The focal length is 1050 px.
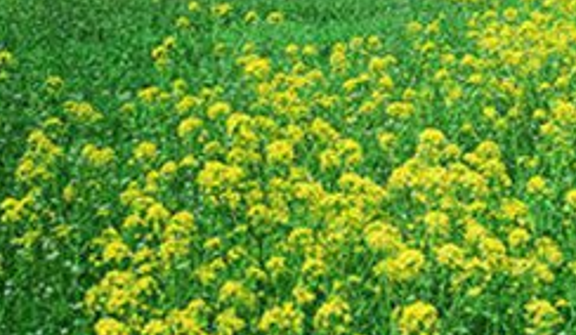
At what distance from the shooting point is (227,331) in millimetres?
4434

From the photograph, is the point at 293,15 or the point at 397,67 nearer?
the point at 397,67

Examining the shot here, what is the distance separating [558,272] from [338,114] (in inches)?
105

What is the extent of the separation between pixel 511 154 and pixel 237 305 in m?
3.05

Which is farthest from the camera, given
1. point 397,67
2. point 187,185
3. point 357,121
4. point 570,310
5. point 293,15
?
point 293,15

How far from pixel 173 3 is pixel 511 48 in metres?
4.85

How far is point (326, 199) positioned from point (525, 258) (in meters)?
1.04

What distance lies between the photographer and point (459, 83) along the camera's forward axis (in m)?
8.40

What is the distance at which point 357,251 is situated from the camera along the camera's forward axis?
17.1 feet

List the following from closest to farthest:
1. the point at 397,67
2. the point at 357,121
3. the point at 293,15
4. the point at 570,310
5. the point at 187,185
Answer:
the point at 570,310, the point at 187,185, the point at 357,121, the point at 397,67, the point at 293,15

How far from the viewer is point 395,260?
4654 millimetres

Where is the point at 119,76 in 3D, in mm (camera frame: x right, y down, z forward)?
(-1458, -799, 9546)

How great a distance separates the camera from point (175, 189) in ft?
22.3

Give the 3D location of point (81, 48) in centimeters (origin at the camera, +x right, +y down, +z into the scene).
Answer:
(-195, -114, 1047)

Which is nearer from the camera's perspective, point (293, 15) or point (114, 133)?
point (114, 133)

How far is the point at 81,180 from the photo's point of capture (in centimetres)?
673

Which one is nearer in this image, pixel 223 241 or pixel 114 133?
pixel 223 241

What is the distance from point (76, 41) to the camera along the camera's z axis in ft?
35.8

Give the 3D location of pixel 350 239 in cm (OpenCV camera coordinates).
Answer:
(31, 35, 521)

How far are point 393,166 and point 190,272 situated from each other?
2062mm

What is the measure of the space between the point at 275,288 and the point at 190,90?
4.14 meters

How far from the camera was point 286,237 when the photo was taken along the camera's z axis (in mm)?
5620

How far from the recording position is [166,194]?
6.42 meters
